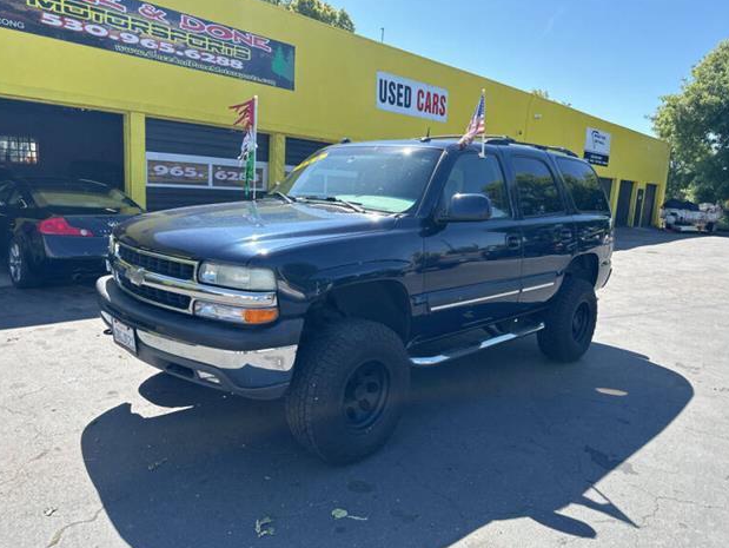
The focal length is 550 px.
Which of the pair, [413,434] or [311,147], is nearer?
[413,434]

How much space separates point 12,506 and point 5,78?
309 inches

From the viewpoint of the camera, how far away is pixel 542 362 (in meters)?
5.52

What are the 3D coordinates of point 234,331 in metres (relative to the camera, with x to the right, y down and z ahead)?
(-0.66, 0.29, 2.80)

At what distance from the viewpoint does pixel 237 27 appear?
1098 centimetres

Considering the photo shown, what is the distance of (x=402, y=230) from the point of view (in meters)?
3.49

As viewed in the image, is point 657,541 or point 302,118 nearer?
point 657,541

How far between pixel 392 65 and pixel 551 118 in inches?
424

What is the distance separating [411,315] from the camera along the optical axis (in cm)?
362

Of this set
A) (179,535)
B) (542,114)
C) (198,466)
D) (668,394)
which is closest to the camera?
(179,535)

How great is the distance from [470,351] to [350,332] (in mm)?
1277

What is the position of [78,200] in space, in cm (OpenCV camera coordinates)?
(-375, -96, 720)

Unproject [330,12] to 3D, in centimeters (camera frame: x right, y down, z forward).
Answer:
(-250, -1916, 4024)

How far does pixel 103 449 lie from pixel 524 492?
2478 millimetres

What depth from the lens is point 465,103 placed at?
58.1 ft

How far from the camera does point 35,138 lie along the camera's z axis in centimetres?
1318

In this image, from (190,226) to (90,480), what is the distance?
1.49m

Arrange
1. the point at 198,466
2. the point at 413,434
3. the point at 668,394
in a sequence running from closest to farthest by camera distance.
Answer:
the point at 198,466 → the point at 413,434 → the point at 668,394

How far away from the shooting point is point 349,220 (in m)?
3.41

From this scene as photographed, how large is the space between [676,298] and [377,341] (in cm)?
872

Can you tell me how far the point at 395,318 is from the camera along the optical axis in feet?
12.1

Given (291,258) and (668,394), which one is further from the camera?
(668,394)

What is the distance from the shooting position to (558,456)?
3.53 meters
